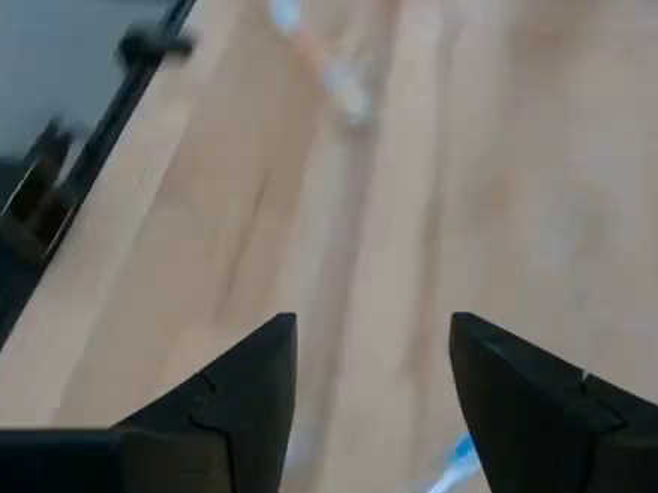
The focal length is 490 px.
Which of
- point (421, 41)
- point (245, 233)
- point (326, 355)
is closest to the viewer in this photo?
point (326, 355)

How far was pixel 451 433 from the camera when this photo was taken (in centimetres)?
24.8

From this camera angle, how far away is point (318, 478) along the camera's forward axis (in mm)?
236

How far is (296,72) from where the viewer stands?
389 millimetres

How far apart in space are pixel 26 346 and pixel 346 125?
0.252 metres

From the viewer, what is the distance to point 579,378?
0.237ft

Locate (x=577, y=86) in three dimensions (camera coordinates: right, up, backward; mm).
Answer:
(201, 130, -390)

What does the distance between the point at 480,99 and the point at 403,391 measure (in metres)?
0.240

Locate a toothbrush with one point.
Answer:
[323,51]

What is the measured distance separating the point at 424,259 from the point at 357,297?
1.97 inches

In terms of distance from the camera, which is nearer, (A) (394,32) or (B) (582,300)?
(B) (582,300)

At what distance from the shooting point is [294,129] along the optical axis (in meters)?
0.356

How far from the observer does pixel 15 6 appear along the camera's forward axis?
428 millimetres

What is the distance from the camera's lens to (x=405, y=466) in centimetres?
24.0

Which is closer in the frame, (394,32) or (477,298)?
(477,298)

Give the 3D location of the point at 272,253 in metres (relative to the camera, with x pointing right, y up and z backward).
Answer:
(-0.035, -0.005, -0.300)

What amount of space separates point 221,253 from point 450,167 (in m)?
0.169

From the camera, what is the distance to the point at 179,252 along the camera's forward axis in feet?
0.984
